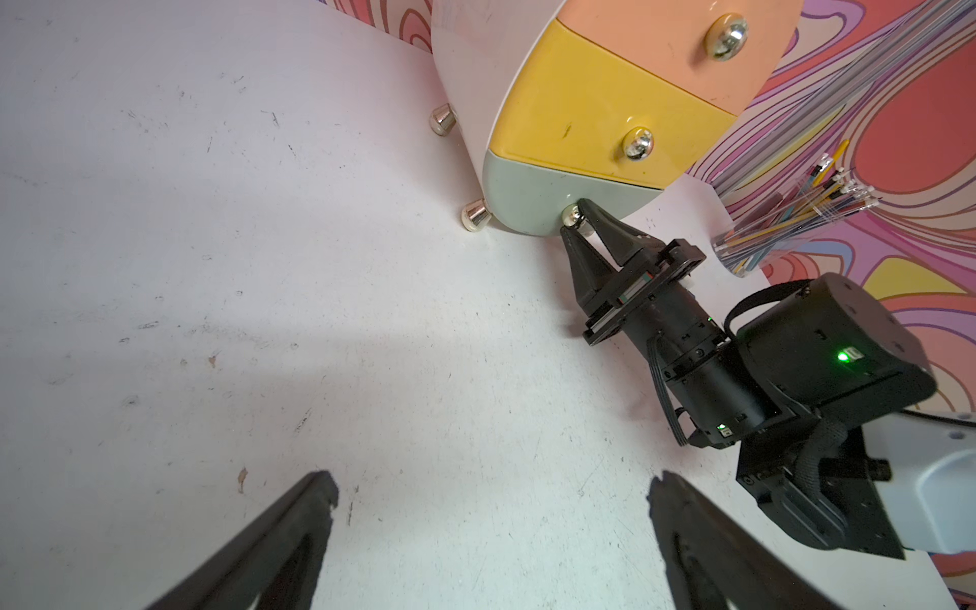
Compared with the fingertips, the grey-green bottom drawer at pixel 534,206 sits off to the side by 3.9 cm to the right.
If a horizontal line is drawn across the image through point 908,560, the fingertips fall above it.
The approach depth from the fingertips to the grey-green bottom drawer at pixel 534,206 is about 23.7 cm.
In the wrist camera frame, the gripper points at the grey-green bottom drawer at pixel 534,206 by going up.
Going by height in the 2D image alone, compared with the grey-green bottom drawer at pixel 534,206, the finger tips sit lower.
